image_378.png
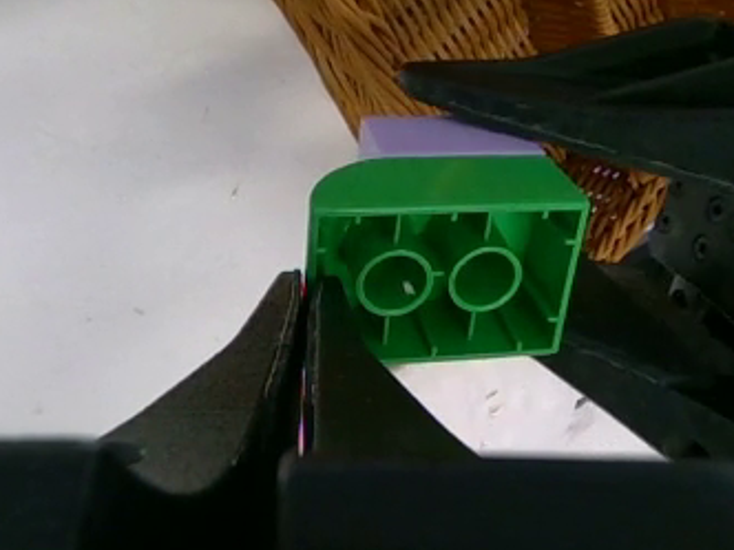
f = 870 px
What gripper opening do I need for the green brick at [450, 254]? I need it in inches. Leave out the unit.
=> 1.8
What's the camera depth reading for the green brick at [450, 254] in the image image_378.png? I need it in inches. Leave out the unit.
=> 5.8
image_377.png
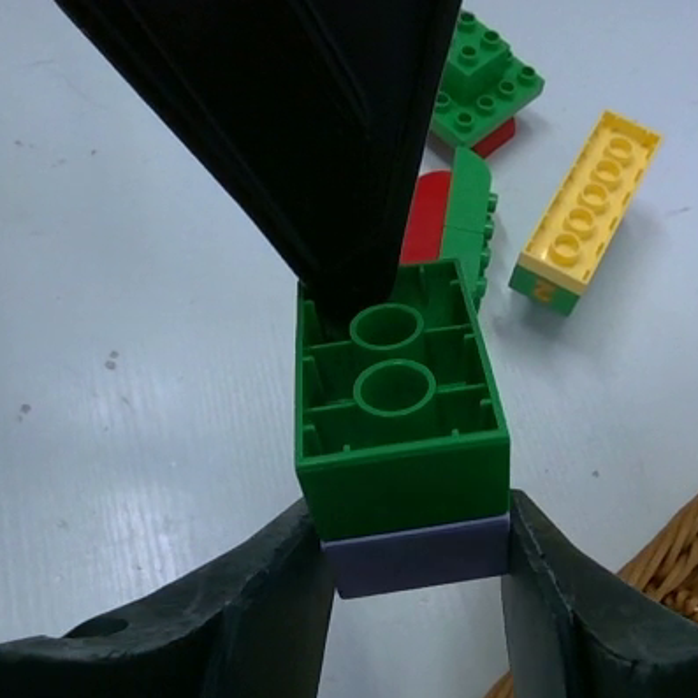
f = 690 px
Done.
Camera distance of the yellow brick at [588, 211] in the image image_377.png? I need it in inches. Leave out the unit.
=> 12.0
